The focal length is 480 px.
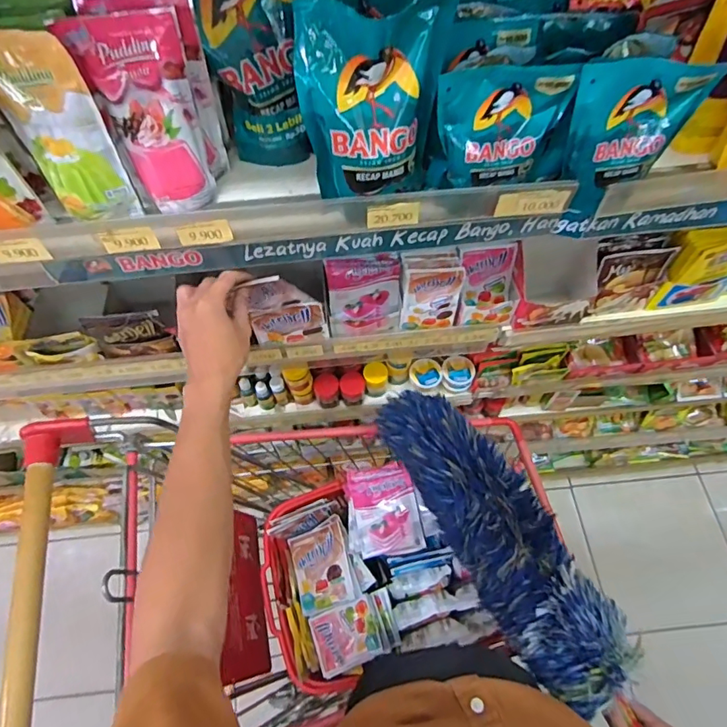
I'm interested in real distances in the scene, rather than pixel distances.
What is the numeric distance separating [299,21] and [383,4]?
0.355 feet

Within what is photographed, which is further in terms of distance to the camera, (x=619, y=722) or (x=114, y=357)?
(x=114, y=357)

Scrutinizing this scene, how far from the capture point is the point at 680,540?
58.07 inches

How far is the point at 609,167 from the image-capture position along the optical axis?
44.1 cm

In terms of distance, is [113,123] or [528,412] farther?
[528,412]

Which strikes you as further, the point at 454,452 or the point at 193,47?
the point at 454,452

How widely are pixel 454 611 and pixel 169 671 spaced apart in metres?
0.522

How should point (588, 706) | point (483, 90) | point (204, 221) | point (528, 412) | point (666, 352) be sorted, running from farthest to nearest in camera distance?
1. point (528, 412)
2. point (666, 352)
3. point (588, 706)
4. point (204, 221)
5. point (483, 90)

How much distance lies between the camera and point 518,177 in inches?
17.89

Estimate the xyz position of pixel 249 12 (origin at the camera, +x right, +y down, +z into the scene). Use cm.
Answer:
(-10.0, -30.8, 42.3)

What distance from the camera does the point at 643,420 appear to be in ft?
3.781

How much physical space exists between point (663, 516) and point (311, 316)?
1435mm

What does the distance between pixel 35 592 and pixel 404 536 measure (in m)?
0.467

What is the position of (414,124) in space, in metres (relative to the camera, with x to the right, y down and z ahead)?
(0.044, -0.205, 0.413)

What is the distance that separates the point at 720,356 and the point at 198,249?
915mm

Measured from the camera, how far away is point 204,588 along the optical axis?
0.390 meters

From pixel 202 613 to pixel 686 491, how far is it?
1.598 metres

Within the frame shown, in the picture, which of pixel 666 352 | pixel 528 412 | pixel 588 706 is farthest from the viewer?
pixel 528 412

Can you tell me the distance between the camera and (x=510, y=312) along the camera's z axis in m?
0.688

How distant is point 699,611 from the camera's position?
1405mm

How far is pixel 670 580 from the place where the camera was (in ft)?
4.756

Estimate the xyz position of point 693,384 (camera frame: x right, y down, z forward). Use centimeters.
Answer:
(71.6, 4.5, 104.4)

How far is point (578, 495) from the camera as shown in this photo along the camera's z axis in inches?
60.83
